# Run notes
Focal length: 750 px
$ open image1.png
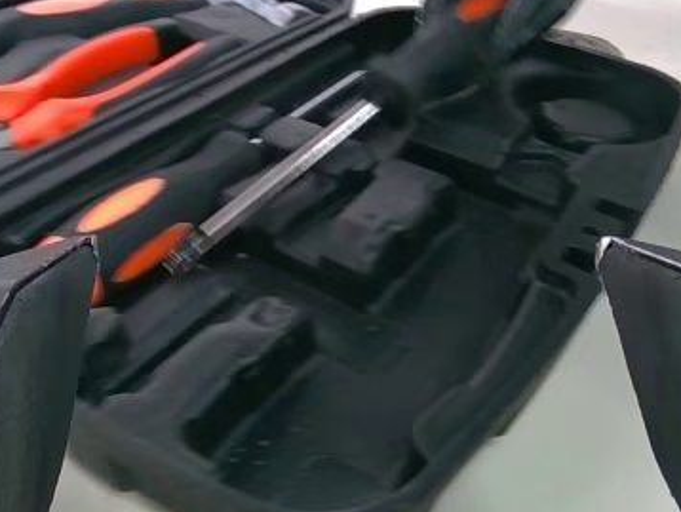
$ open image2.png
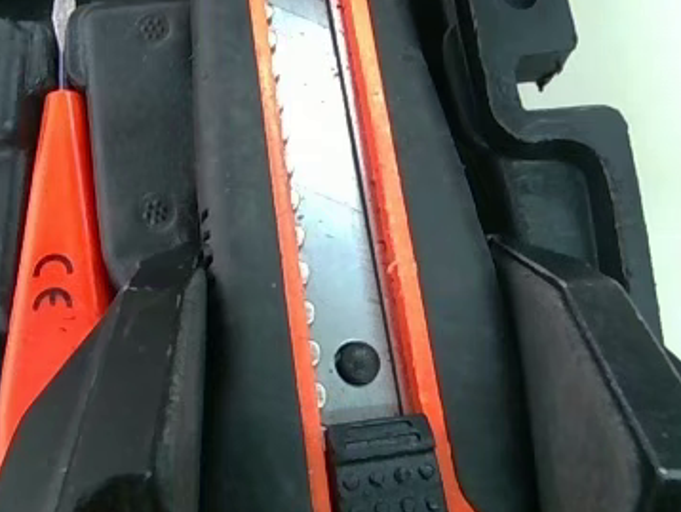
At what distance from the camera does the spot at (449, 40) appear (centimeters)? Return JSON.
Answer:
{"result_cm": 10.4}
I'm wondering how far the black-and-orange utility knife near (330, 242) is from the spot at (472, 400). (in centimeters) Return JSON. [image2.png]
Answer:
{"result_cm": 2.7}
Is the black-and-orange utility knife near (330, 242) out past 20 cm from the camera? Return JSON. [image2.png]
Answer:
{"result": false}
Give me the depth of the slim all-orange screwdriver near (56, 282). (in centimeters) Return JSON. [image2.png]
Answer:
{"result_cm": 9.4}
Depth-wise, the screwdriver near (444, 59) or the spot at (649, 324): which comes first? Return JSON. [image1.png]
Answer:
{"result": "spot at (649, 324)"}
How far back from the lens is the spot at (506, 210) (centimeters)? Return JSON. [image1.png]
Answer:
{"result_cm": 24.1}
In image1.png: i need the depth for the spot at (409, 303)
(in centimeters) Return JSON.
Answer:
{"result_cm": 20.4}
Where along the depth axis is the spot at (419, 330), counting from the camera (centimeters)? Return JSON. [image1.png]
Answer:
{"result_cm": 19.5}
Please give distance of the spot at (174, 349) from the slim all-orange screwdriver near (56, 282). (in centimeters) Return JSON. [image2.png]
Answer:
{"result_cm": 2.7}
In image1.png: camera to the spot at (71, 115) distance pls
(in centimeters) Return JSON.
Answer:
{"result_cm": 23.9}
